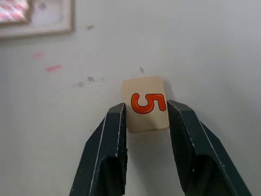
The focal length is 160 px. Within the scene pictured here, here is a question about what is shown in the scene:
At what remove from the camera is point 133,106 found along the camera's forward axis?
0.10 meters

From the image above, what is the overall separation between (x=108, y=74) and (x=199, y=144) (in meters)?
0.08

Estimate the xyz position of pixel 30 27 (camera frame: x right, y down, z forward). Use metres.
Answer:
(-0.088, -0.061, 0.139)

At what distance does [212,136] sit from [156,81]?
0.05 meters

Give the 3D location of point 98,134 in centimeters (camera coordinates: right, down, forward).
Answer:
(-1.4, 1.6, 6.8)

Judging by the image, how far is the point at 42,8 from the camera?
0.15 m

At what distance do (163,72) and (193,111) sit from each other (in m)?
0.05

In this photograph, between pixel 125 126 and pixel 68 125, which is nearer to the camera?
pixel 125 126

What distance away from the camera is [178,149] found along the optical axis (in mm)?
77

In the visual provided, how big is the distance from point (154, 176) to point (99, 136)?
0.147 ft

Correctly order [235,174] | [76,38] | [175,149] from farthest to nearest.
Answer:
[76,38]
[175,149]
[235,174]

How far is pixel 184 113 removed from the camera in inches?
3.06

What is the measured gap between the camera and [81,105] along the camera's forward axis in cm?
11.3

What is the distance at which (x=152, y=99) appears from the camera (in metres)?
0.10

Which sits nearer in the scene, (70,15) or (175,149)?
(175,149)

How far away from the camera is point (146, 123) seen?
98 millimetres

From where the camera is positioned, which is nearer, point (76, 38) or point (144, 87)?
point (144, 87)

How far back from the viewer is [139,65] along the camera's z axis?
12.8cm

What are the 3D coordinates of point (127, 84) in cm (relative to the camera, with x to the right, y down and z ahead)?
(-0.2, -0.8, 10.8)

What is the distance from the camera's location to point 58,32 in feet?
0.46

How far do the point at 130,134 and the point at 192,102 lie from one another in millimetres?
50

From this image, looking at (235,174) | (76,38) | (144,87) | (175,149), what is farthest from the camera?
(76,38)

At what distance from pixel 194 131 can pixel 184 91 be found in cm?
5.6
